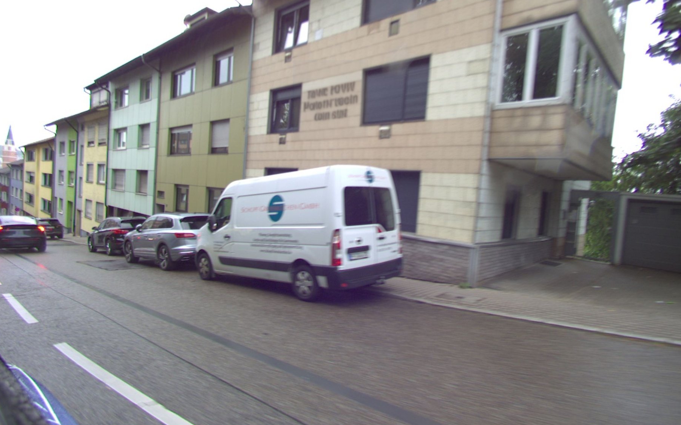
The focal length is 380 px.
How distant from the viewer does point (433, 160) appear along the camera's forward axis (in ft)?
28.7

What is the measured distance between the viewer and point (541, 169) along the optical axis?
9.65 meters

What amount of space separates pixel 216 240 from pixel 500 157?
21.6 feet

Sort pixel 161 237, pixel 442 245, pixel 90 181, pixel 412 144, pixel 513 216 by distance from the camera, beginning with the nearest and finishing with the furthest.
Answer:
pixel 442 245
pixel 412 144
pixel 513 216
pixel 161 237
pixel 90 181

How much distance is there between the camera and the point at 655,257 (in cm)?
1153

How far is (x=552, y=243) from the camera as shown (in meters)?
12.1

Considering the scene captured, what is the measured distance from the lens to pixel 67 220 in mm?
34301

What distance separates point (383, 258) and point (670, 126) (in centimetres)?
2122

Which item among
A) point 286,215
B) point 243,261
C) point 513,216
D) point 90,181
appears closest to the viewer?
point 286,215

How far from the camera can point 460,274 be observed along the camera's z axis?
8.21 meters

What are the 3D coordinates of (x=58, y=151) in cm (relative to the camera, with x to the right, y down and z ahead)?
(-2758, -580, 3699)

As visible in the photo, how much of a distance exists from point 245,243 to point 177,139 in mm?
14371

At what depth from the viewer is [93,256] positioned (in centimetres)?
1585

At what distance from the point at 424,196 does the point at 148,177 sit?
1756cm

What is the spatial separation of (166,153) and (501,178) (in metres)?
16.7

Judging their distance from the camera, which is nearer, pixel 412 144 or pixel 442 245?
pixel 442 245

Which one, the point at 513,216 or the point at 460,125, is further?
the point at 513,216

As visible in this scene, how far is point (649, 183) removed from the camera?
19.4 metres

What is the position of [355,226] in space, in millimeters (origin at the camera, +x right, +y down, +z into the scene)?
(271, 244, 6547)

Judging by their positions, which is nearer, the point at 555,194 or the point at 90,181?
the point at 555,194

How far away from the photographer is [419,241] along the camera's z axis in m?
8.92

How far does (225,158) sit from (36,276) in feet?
24.2

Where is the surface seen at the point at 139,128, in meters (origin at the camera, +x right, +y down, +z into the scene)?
(-11.85, -4.84, 22.21)
